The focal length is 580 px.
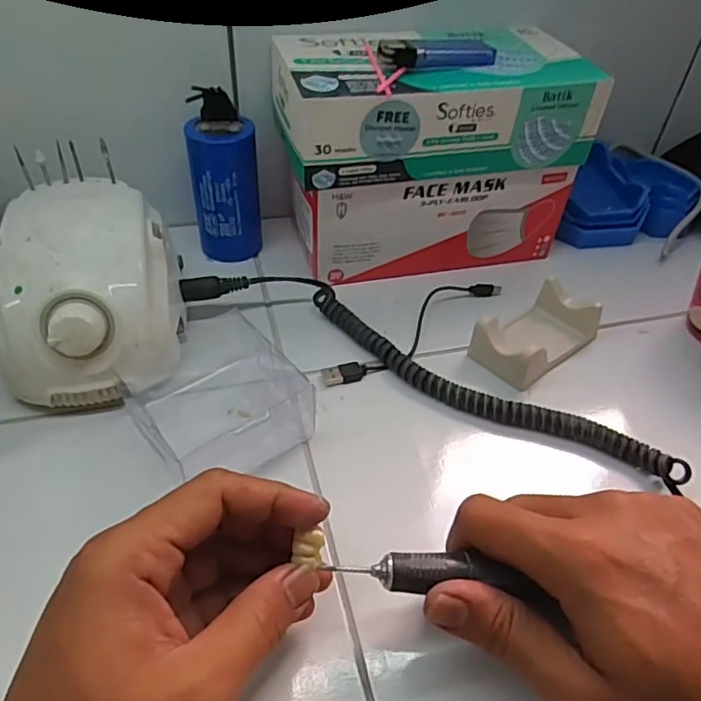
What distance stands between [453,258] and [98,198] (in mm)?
261

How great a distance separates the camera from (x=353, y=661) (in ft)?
0.85

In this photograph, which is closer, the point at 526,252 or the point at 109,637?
the point at 109,637

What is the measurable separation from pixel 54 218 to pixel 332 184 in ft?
0.56

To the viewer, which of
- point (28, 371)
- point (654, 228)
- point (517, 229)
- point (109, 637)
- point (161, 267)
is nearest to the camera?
point (109, 637)

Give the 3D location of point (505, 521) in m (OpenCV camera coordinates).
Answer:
(0.063, 0.070, 0.236)

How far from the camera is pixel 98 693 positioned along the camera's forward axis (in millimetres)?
177

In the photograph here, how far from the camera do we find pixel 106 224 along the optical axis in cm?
35.2

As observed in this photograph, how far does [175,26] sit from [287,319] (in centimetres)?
29.6

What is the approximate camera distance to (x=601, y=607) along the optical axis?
204mm

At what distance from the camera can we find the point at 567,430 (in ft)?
1.14

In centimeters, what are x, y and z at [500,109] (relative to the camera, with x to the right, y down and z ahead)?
(9.7, -15.5, 37.4)

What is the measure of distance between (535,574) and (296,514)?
0.10m

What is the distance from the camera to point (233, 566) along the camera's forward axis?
259mm

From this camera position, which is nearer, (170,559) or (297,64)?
(170,559)

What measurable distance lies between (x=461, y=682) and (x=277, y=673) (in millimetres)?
81

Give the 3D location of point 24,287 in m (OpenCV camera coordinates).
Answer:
(-0.182, -0.035, 0.324)

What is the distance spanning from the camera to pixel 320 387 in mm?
372

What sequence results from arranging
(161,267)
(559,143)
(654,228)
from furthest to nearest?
(654,228) → (559,143) → (161,267)

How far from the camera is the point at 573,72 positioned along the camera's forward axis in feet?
1.29

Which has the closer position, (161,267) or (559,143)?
(161,267)

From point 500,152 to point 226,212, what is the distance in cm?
20.3

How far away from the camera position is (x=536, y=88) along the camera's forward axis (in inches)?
14.62
